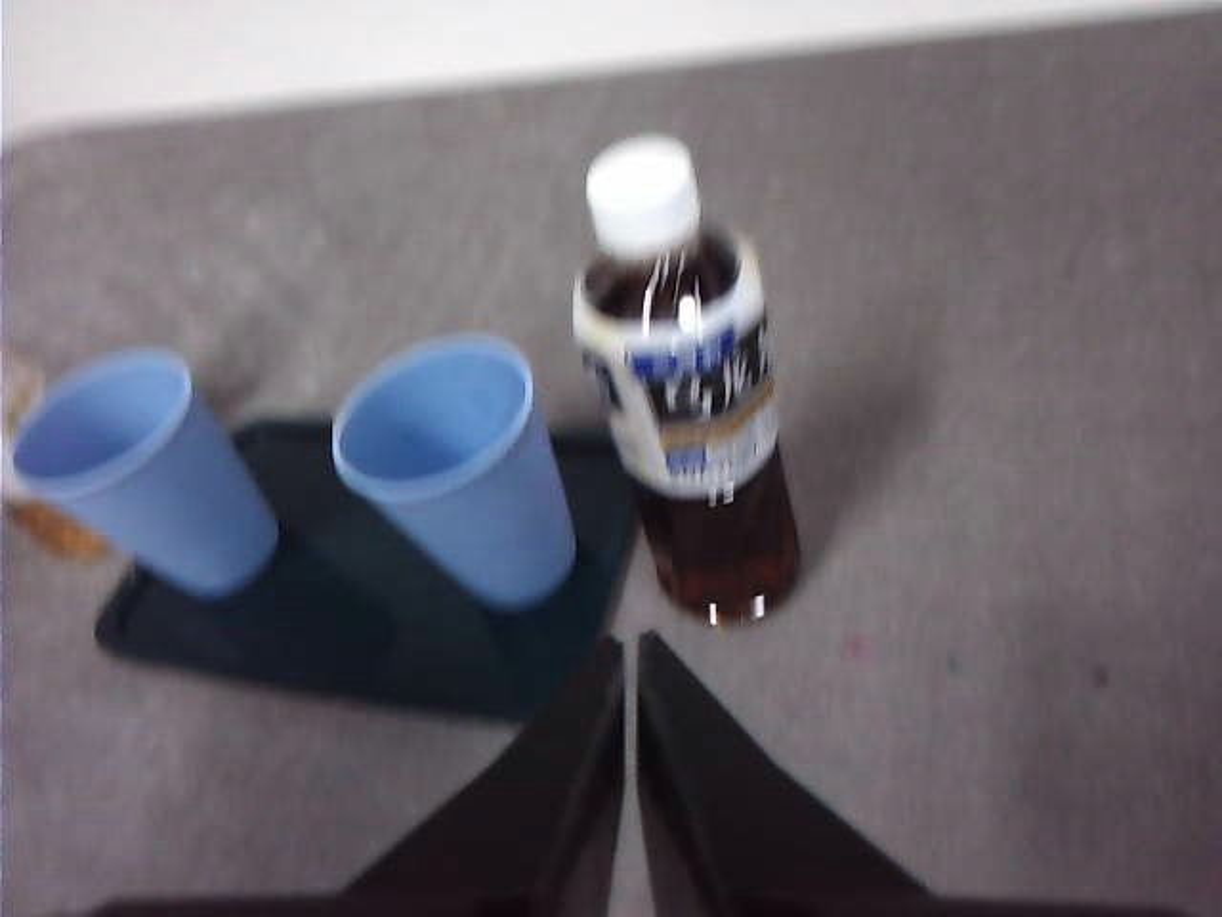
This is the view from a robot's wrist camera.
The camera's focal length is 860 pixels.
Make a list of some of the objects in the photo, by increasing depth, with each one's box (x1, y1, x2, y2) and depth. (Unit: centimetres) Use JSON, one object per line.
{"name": "dark brown bottle", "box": [575, 138, 800, 627], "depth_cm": 25.0}
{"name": "blue cup", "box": [332, 334, 575, 609], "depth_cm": 39.1}
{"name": "blue cup", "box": [13, 348, 277, 598], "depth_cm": 42.0}
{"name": "black tray", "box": [95, 420, 634, 718], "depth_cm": 42.0}

